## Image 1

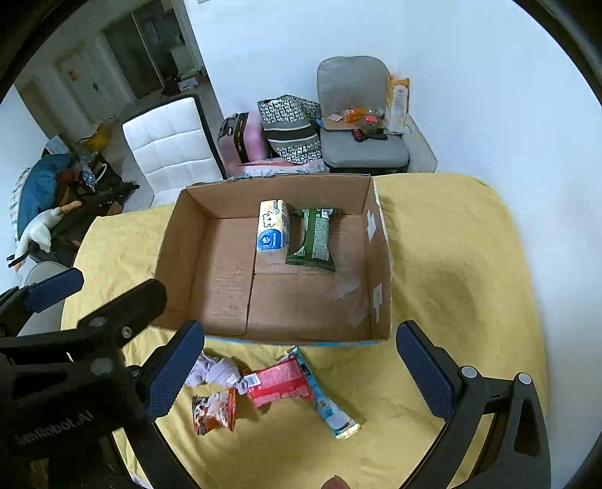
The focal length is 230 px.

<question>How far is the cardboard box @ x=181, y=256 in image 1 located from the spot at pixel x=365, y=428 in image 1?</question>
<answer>The distance is about 421 millimetres.</answer>
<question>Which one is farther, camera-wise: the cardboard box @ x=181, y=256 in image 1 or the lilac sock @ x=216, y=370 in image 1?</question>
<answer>the cardboard box</answer>
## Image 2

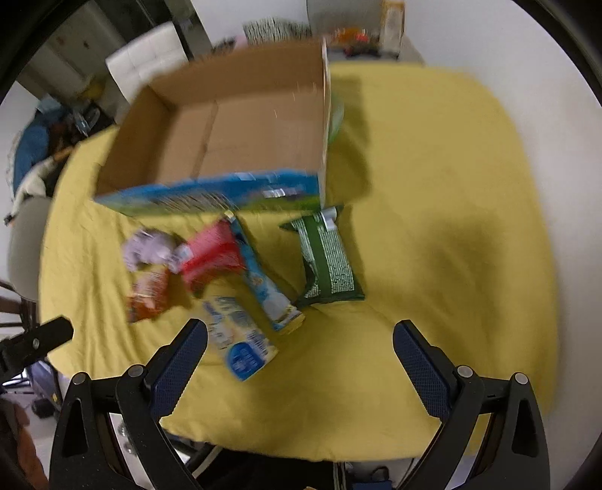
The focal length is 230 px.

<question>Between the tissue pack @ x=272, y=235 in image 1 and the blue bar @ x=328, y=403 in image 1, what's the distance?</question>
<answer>Estimated: 270 millimetres.</answer>
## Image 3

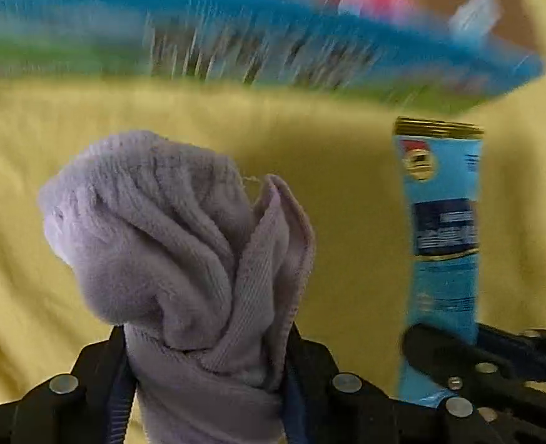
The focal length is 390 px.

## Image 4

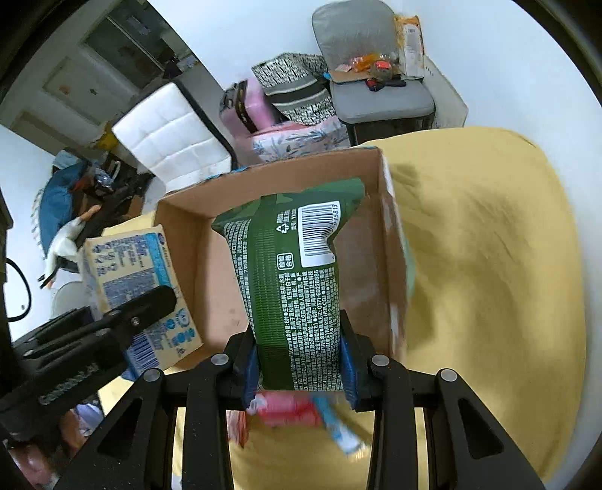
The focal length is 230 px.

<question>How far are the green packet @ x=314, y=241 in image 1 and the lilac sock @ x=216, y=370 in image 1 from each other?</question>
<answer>Estimated: 255 millimetres.</answer>
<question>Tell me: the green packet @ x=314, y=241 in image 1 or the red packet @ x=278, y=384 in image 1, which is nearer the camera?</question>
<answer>The red packet, by the look of it.</answer>
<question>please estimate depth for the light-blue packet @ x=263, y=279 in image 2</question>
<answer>Roughly 280 millimetres.</answer>
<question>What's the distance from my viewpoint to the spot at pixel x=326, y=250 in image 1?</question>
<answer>Roughly 362 millimetres from the viewpoint.</answer>
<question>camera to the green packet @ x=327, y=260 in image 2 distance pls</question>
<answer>Maybe 273 millimetres.</answer>
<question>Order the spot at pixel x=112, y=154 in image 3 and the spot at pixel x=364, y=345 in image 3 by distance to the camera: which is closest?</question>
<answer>The spot at pixel x=112, y=154 in image 3 sits closer.</answer>
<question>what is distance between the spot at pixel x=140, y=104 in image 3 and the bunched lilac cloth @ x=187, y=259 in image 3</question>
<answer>~158 millimetres</answer>
